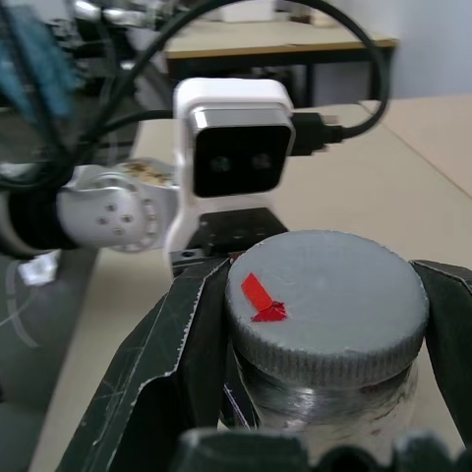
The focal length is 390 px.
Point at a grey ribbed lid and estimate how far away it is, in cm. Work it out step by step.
Position in the image: (351, 331)
Edges: (228, 308), (427, 308)
Span in the image = 427 - 228 = 199 px
Real span: about 4.3 cm
Distance = focal length * real span / span in the image = 390 * 4.3 / 199 = 8.4 cm
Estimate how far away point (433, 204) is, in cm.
41.1
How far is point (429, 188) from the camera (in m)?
0.438
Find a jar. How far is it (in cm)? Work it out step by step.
Position in the image: (327, 368)
Edges: (233, 345), (419, 348)
Span in the image = sqrt((419 - 233)^2 + (348 - 345)^2) = 186 px
Real span: about 3.9 cm
Distance = focal length * real span / span in the image = 390 * 3.9 / 186 = 8.2 cm
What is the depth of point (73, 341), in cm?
26.7
